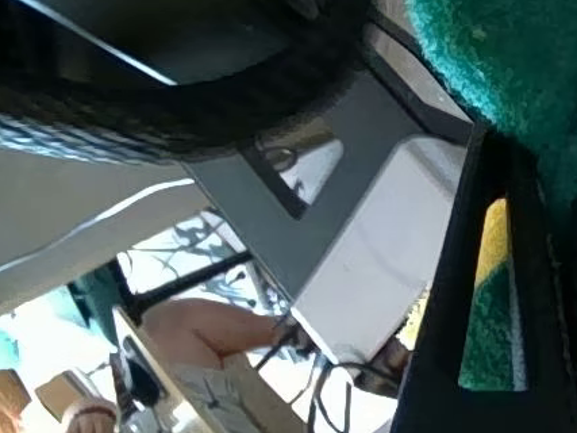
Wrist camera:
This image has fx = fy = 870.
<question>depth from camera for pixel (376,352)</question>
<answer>Approximately 17.1 in</answer>
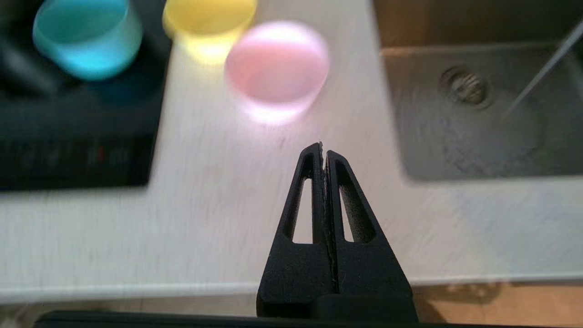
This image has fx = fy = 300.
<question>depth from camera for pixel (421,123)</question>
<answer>Approximately 23.3 in</answer>
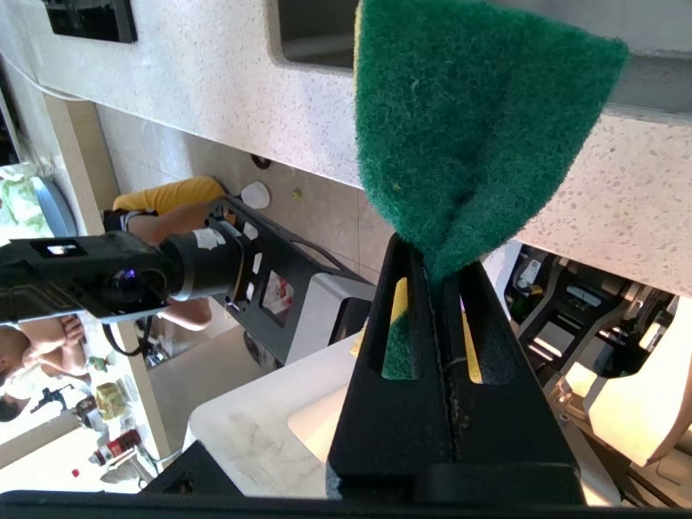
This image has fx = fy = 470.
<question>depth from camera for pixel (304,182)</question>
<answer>Approximately 74.9 in</answer>
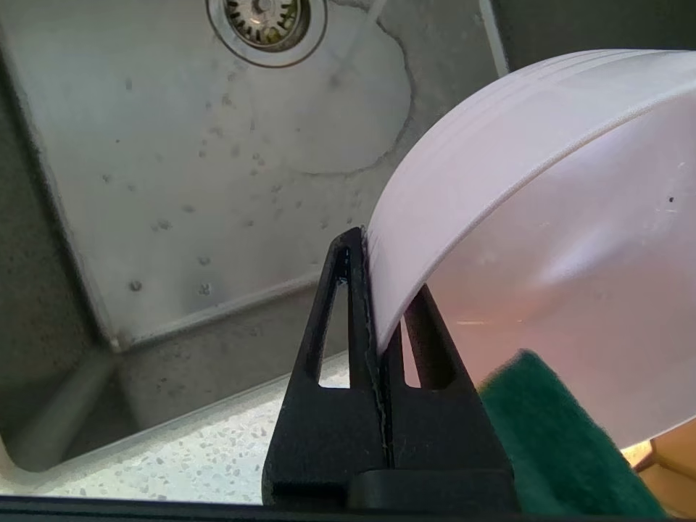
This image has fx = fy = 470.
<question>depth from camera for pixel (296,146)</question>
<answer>Approximately 18.2 in</answer>
